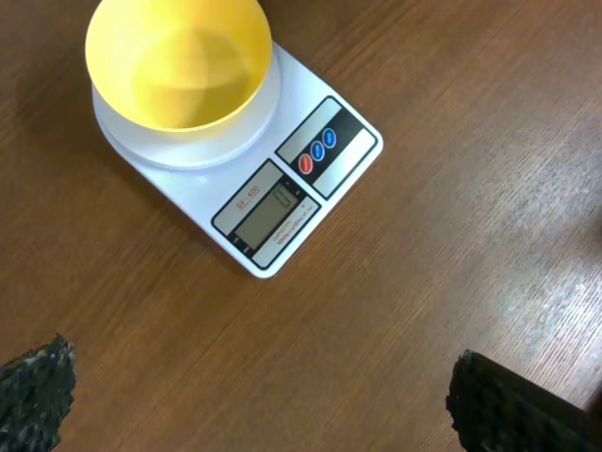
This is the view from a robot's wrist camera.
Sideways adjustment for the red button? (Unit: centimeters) 3.0 cm to the right.
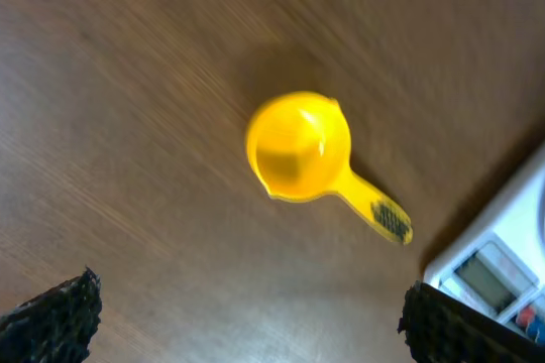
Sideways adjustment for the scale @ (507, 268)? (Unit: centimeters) 19.5 cm to the right.
